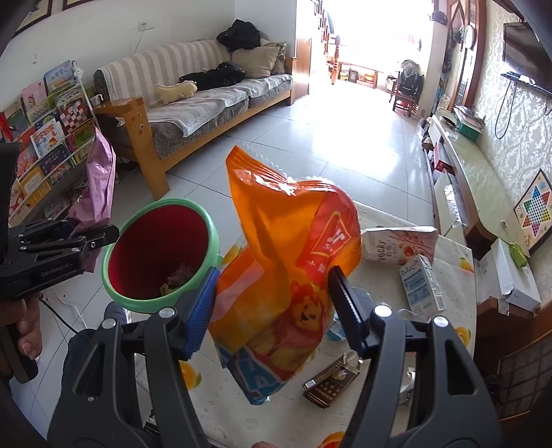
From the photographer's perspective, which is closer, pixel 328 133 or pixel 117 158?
pixel 117 158

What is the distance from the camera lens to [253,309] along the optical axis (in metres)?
0.088

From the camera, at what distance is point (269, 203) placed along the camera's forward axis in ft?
0.318

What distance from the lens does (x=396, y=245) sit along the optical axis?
33.6cm

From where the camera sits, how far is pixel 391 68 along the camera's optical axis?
10.137 feet

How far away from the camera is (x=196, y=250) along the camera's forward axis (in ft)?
1.615

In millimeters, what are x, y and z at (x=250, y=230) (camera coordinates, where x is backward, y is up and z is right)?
(-95, -6, -11)

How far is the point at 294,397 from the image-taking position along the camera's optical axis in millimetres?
208

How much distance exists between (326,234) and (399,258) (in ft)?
1.026

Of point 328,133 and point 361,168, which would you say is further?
point 328,133

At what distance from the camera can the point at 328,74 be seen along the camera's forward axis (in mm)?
3197

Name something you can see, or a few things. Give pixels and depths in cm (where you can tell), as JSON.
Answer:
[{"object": "bin", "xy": [208, 222], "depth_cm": 37.2}, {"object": "milk carton", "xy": [423, 286], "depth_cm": 27.1}, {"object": "Pocky bag", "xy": [397, 245], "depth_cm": 33.7}, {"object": "orange snack bag", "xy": [286, 262], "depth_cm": 9.1}, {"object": "pink bag", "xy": [100, 186]}, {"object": "dark wrapper", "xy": [331, 383], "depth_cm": 21.1}]

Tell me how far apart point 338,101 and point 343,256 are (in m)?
2.984

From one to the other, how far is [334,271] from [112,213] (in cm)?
137.3

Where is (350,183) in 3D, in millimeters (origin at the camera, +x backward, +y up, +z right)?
(-1239, 198, 464)

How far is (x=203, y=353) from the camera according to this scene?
0.248 meters

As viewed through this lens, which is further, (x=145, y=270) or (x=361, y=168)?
(x=361, y=168)

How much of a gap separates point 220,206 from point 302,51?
2203 millimetres
